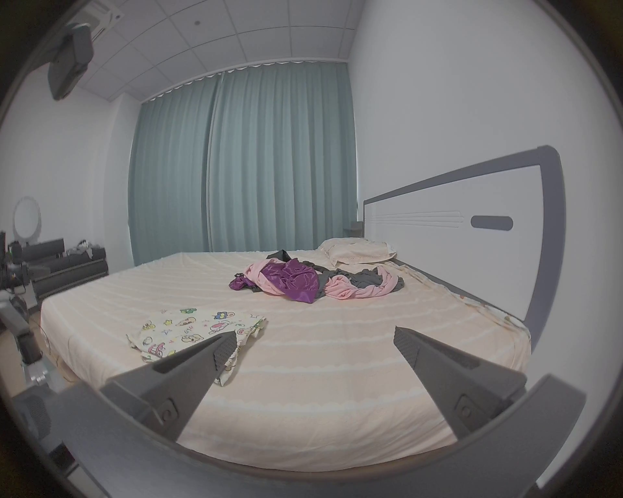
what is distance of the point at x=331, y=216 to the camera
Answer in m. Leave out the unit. 1.91
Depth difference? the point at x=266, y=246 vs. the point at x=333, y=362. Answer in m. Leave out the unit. 1.60
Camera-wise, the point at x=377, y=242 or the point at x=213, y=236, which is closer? point at x=377, y=242
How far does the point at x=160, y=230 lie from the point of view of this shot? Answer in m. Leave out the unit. 1.77
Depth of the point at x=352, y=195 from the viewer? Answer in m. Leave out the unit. 1.86
